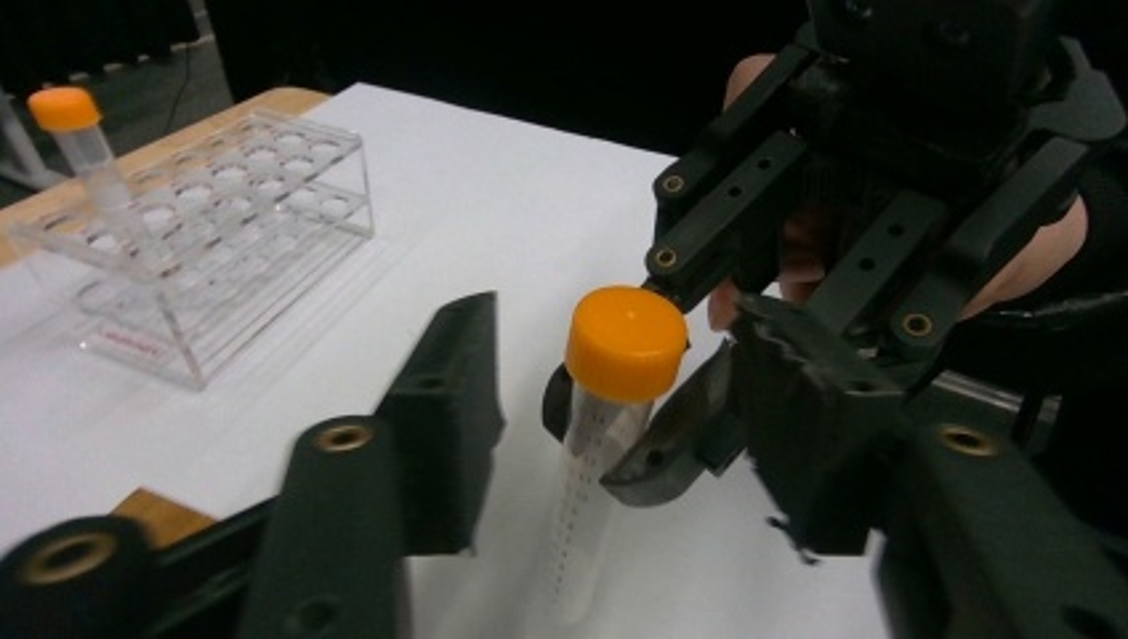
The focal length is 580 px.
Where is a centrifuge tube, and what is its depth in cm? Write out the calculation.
Location: (65, 110)
Opposite edges: (51, 89), (166, 264)
Size in pixels = √((166 - 51)² + (264 - 89)²) = 209 px
Real size ≈ 8.6 cm
Distance = focal length · real size / size in pixels = 580 · 8.6 / 209 = 23.9 cm
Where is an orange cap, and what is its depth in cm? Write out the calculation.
Location: (629, 339)
Opposite edges: (573, 326), (679, 361)
Size in pixels = √((679 - 573)² + (361 - 326)²) = 112 px
Real size ≈ 2.0 cm
Distance = focal length · real size / size in pixels = 580 · 2.0 / 112 = 10.4 cm
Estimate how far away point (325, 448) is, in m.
0.07
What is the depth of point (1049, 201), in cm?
11.9
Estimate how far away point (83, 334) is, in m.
0.31
